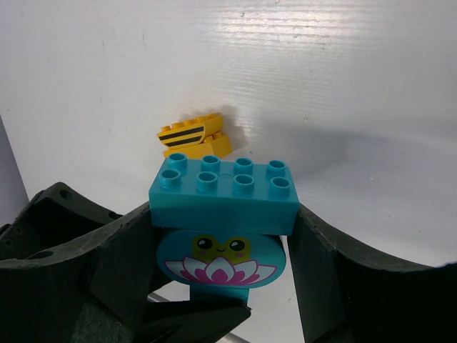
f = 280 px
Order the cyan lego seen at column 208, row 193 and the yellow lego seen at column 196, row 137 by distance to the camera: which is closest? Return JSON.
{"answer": "cyan lego"}
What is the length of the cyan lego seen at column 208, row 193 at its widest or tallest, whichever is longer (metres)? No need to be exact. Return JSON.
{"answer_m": 0.06}
